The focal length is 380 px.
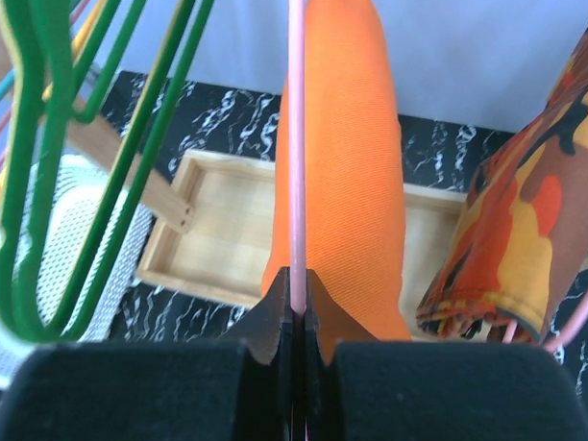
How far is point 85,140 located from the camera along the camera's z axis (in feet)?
1.327

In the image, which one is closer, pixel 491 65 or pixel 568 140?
pixel 568 140

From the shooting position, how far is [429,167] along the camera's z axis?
2.090 ft

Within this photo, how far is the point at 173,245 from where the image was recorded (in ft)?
2.102

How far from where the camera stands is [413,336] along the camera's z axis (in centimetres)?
52.3

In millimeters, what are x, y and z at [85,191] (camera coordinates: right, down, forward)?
(-391, -54, 708)

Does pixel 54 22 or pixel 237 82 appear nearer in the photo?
pixel 54 22

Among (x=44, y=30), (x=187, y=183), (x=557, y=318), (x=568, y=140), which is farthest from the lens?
(x=187, y=183)

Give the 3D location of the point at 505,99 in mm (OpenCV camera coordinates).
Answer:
(329, -188, 575)

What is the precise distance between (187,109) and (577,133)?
67.3cm

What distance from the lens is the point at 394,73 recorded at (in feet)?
1.964

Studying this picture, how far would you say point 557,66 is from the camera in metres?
0.492

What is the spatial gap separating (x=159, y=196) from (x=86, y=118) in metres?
0.339

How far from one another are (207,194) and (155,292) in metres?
0.189

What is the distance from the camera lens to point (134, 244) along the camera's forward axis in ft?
2.068

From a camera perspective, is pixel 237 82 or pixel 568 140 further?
pixel 237 82

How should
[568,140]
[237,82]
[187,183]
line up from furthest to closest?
[237,82]
[187,183]
[568,140]

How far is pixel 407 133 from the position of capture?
668 millimetres

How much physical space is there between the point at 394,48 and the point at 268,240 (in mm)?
352

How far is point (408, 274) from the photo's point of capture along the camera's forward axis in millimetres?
569

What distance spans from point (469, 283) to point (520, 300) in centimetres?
4.7

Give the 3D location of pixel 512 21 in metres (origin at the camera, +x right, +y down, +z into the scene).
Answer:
(0.268, -0.244, 0.455)

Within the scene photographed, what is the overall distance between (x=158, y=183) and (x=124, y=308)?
23.2 centimetres
